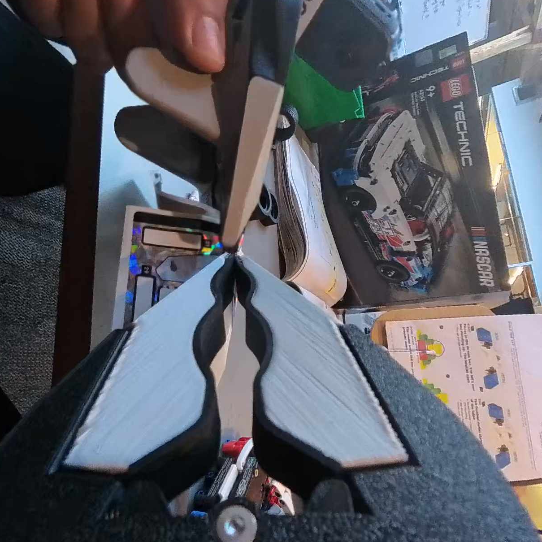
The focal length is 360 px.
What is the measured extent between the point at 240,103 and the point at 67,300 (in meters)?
0.150

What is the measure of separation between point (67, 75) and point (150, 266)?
264 mm

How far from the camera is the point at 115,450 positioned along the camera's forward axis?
61 millimetres

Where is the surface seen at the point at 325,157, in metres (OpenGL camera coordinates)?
(0.101, 0.218, -0.734)

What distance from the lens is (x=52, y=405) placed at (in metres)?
0.068

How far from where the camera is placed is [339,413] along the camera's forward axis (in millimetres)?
73

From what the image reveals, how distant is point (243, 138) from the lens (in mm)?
142

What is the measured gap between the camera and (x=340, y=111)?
618 mm

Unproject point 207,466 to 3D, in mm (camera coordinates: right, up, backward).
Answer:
(-14, -41, -72)

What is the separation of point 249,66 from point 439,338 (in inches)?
25.29

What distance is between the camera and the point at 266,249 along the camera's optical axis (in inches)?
17.13

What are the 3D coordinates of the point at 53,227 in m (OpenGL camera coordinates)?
(-0.564, 0.110, -0.893)

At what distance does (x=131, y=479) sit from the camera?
0.058 meters

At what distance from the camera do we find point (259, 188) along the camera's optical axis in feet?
0.499

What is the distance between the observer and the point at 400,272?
0.616 meters

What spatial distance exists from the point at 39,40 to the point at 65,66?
0.025 meters

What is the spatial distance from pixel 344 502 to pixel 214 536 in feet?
0.071
